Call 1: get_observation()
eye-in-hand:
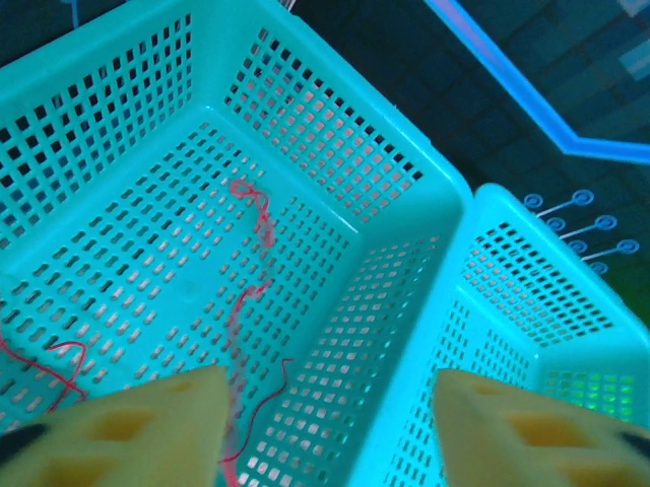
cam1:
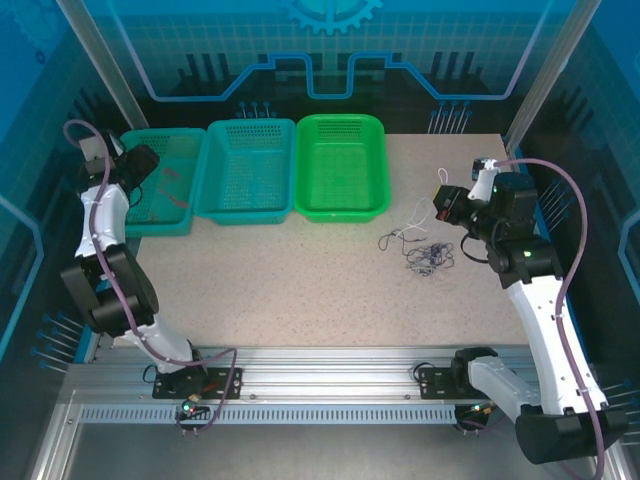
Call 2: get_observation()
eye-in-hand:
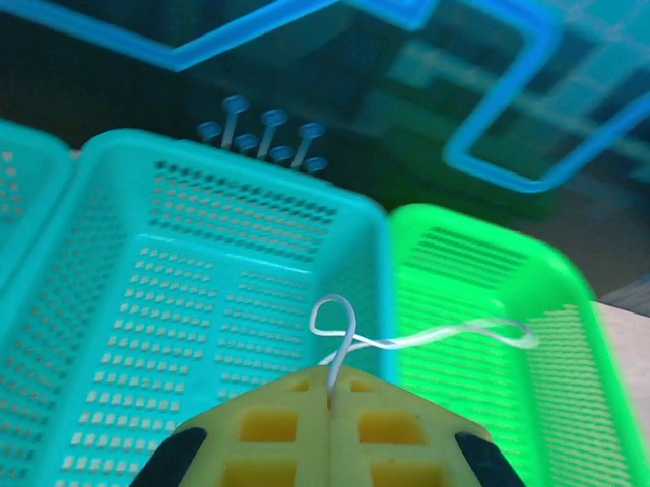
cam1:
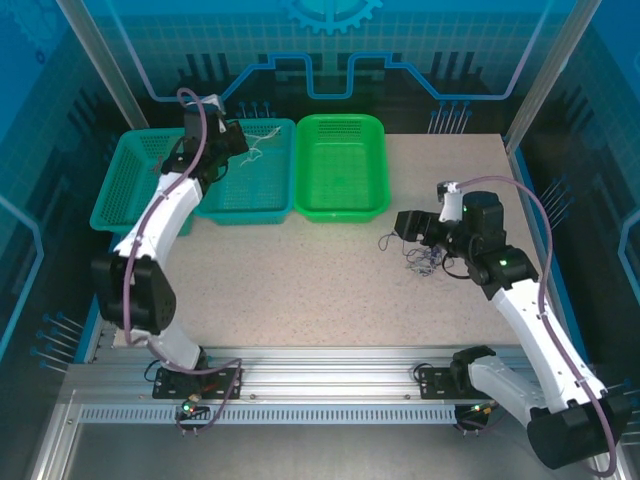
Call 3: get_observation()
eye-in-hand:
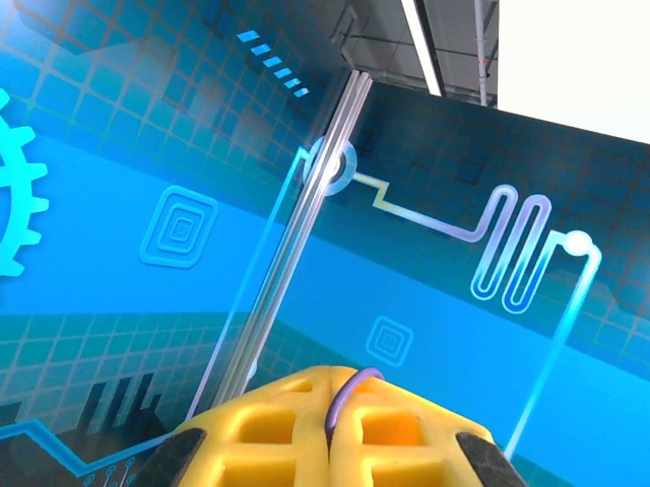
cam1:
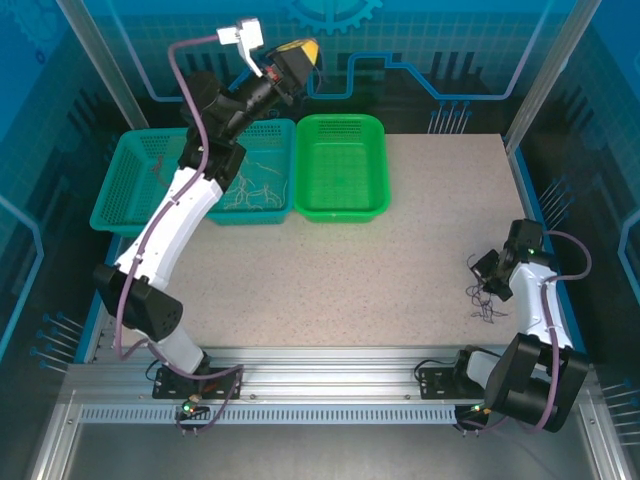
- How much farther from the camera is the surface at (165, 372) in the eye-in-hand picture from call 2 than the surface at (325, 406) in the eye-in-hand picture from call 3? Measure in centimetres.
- 26.0 centimetres
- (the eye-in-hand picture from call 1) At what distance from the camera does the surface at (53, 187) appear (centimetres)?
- approximately 24.6 centimetres
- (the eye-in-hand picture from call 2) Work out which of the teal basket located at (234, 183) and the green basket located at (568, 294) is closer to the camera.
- the teal basket
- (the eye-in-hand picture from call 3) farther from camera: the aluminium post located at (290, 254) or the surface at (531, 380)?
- the aluminium post located at (290, 254)
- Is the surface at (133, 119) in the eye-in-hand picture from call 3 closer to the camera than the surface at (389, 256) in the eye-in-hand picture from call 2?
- no
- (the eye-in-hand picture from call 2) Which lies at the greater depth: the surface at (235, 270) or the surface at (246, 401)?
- the surface at (235, 270)
